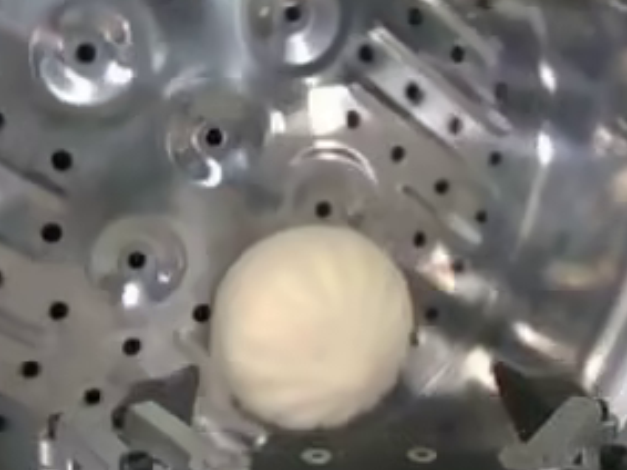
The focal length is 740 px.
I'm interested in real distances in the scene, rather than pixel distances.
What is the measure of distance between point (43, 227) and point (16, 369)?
48mm

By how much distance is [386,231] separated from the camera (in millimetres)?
285

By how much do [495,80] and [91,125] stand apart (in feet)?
0.502

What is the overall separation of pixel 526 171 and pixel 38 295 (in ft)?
0.621

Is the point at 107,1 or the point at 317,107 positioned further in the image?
the point at 317,107

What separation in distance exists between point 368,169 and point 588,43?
93 millimetres

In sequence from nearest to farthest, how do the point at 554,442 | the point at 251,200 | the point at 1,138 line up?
the point at 554,442 → the point at 1,138 → the point at 251,200

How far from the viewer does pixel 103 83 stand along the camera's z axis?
0.239 meters

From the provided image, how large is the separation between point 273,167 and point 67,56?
0.079m

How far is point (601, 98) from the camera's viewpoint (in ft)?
0.881

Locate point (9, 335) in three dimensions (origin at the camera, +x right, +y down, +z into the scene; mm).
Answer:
(-101, 33, 245)

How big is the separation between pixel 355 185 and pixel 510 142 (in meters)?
0.067

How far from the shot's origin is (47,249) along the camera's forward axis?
244 millimetres

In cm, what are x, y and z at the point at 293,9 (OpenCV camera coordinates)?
(-0.7, -7.9, 25.4)

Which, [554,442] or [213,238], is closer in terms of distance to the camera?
[554,442]

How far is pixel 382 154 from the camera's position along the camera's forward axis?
0.278 meters

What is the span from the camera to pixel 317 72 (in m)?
0.262

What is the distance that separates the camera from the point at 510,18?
0.922ft

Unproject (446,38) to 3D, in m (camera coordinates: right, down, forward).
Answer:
(0.051, -0.074, 0.275)

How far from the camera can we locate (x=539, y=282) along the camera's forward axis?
283mm

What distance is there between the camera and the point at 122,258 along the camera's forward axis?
254mm

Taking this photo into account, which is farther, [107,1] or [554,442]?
[107,1]

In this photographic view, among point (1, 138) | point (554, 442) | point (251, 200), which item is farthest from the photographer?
point (251, 200)
